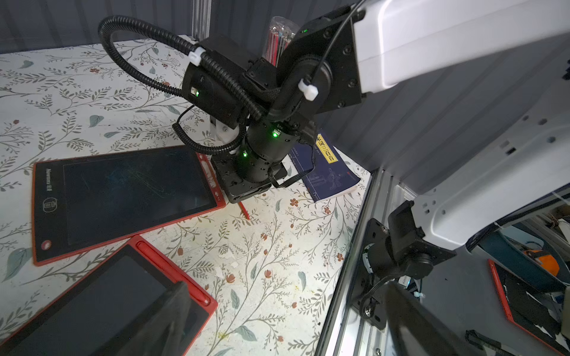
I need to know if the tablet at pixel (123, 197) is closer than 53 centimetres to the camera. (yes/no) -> Yes.
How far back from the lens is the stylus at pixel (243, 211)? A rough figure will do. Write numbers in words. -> Thirty-five centimetres.
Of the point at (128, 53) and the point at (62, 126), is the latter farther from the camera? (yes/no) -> No.
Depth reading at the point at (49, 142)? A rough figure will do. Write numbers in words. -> Thirty centimetres.
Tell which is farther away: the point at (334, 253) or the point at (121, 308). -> The point at (334, 253).
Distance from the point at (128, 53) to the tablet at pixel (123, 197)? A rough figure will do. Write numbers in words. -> Thirty-eight centimetres.
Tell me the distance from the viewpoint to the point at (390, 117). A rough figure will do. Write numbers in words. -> Fifty-three centimetres.
